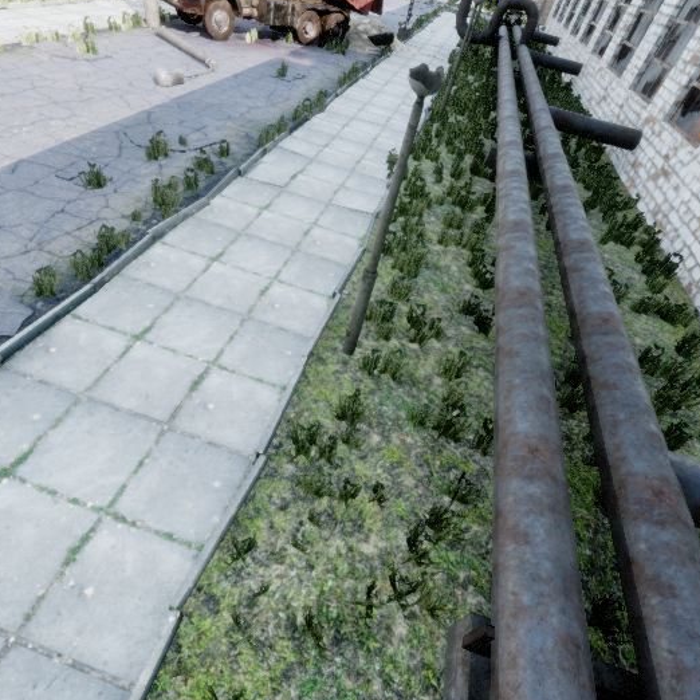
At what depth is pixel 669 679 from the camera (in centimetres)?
277

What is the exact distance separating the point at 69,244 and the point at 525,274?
656cm

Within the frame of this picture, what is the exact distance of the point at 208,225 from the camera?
24.2ft

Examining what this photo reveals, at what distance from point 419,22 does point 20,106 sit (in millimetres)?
31254

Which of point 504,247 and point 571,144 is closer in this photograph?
point 504,247

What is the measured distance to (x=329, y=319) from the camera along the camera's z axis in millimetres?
6154

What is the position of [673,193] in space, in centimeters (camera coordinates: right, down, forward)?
(794, -385, 1085)

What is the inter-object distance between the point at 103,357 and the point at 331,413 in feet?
9.10

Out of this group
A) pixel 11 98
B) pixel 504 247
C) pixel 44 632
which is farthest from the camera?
pixel 11 98

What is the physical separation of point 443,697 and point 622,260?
946 cm

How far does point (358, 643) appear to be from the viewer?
138 inches

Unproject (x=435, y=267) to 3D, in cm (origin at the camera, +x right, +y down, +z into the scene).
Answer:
(154, -151, 790)

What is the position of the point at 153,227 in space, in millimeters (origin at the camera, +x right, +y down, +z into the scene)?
(-3204, -1998, 6838)

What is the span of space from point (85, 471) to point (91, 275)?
9.91 feet

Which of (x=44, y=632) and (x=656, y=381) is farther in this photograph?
(x=656, y=381)

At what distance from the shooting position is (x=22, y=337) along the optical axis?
15.6 ft

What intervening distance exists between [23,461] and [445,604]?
4.01 metres

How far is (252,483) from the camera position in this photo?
163 inches

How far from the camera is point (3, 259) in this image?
5758 millimetres

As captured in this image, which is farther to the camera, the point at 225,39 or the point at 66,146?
the point at 225,39

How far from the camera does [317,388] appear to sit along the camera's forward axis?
531cm

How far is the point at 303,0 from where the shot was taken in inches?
734

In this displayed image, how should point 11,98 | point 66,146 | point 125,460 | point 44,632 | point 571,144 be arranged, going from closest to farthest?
point 44,632, point 125,460, point 66,146, point 11,98, point 571,144
